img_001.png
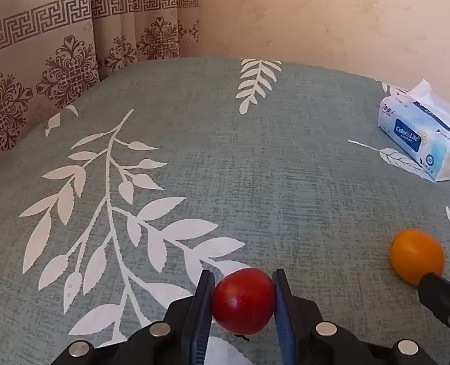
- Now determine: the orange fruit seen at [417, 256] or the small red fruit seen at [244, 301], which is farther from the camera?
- the orange fruit
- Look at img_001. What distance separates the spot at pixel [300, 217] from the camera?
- 0.196 meters
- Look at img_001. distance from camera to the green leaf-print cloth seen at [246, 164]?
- 0.243 meters
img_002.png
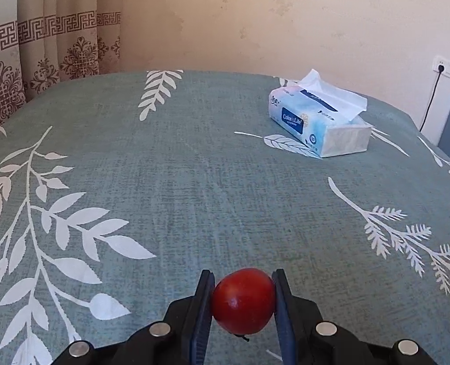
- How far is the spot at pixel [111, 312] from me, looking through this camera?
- 0.145 meters
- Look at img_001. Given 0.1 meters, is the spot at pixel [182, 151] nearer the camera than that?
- no
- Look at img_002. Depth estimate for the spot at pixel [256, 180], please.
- 0.264 meters
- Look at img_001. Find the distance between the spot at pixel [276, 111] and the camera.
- 0.326 meters
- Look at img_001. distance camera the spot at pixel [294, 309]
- 0.082 meters
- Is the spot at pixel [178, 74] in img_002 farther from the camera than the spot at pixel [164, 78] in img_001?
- yes
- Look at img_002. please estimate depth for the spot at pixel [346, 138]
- 0.311 meters
